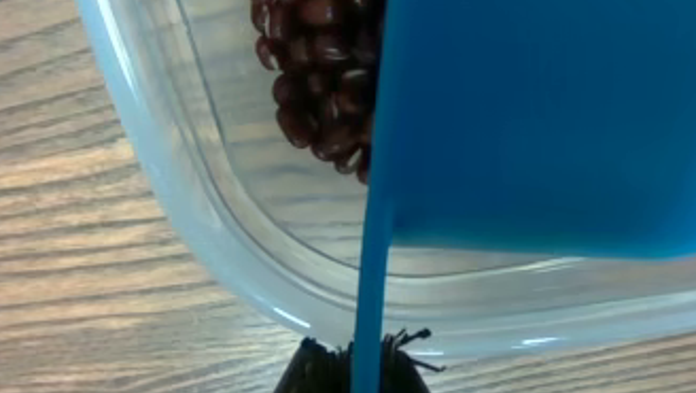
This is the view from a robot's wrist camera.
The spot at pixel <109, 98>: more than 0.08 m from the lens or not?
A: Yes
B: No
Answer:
A
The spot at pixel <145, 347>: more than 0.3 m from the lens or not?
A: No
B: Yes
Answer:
A
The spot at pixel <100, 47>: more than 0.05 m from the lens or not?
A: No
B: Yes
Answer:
B
